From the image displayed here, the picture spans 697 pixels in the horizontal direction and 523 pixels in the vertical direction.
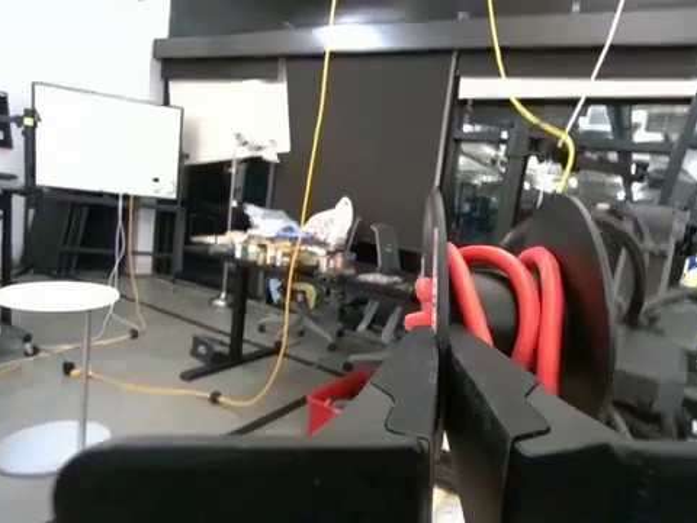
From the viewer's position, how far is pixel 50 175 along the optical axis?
381.8 cm

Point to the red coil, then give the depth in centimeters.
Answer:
(526, 301), 11.5 centimeters

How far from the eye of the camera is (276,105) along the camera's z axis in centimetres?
423.5

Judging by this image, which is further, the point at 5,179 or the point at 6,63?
the point at 6,63

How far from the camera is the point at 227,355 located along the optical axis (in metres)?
3.361

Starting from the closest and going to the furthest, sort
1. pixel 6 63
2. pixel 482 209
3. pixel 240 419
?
pixel 240 419 → pixel 482 209 → pixel 6 63

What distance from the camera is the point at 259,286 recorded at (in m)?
4.122

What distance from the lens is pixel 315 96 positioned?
3.863 meters

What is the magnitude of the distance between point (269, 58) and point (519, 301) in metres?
4.695

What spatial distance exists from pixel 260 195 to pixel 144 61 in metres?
2.082

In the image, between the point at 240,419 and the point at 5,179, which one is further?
the point at 5,179

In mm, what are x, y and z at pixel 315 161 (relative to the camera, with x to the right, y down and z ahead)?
(-254, -804, 3850)

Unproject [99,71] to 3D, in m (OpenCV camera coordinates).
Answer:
(-2.378, -1.820, 4.702)

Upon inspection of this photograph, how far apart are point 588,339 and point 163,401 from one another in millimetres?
2863

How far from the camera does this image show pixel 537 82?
128.78 inches

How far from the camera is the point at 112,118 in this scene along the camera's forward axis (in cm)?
412.1

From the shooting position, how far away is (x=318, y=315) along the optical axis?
3752 mm

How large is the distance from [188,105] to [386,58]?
2.163 metres
